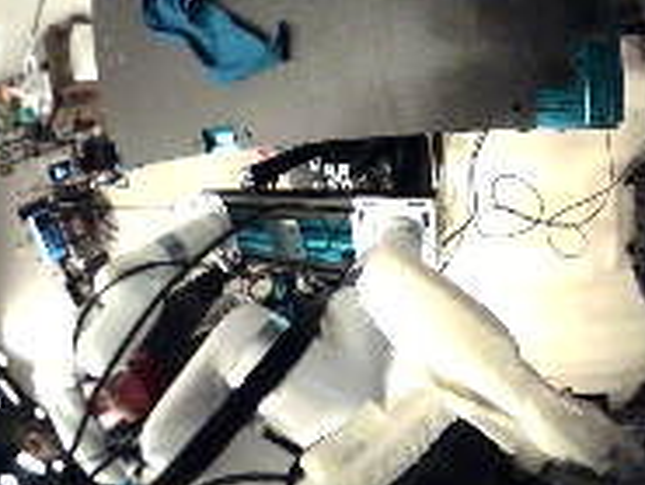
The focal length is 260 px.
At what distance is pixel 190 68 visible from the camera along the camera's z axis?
37.3 centimetres

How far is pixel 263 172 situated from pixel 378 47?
0.430 m

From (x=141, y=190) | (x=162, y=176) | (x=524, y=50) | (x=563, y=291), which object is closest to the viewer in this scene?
(x=524, y=50)

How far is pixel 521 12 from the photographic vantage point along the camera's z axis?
14.4cm

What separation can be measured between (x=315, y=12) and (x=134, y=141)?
60.9cm

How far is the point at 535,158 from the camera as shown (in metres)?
0.793

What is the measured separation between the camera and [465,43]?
0.621 ft

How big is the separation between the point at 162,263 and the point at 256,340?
1.101ft

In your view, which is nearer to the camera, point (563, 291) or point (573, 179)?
point (573, 179)

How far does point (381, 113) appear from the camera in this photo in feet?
0.890

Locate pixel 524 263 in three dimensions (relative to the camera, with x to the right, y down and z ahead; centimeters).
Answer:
(92.8, 13.8, 103.8)

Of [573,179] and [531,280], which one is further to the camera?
[531,280]

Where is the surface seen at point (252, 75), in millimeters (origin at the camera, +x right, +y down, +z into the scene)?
(-105, -235, 323)

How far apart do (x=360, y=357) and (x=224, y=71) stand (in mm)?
403

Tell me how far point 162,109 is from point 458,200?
110.5cm

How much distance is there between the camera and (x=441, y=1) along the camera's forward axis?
17.6 centimetres

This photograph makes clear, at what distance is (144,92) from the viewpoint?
471 millimetres

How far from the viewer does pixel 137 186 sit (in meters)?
2.399

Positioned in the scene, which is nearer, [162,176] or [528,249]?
[528,249]

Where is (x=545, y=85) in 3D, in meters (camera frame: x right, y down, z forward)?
(0.223, -0.144, 0.174)

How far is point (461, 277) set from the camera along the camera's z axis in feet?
4.053

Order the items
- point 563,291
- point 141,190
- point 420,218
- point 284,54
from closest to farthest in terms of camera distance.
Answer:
point 284,54
point 420,218
point 563,291
point 141,190

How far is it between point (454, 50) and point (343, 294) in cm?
29.0
